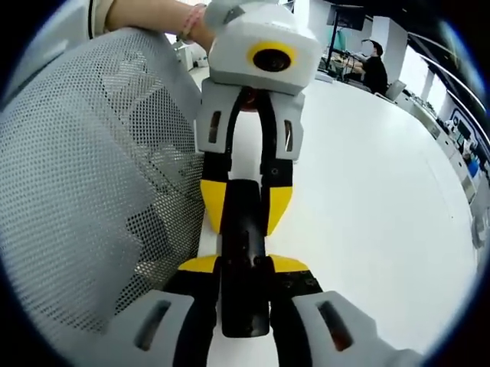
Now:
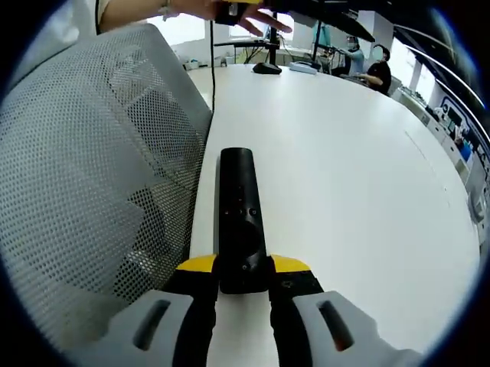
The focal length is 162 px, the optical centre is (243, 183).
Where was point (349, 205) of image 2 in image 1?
[357, 248]
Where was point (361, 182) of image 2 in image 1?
[373, 220]
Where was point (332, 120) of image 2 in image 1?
[349, 142]
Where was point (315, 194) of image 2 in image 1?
[325, 237]
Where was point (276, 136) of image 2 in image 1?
hidden
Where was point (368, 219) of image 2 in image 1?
[374, 262]
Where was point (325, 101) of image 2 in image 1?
[342, 117]
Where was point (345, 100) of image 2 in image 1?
[362, 116]
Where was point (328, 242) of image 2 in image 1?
[331, 289]
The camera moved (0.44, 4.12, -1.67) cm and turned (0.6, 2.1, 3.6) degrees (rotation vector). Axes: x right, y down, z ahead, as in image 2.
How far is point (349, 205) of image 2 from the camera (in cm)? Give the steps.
In image 1: (357, 248)
Lens distortion: too large to triangulate
Depth by eye ≈ 15.6 cm
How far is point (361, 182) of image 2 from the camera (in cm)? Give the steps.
In image 1: (373, 220)
Lens distortion: too large to triangulate
Depth by eye ≈ 17.6 cm
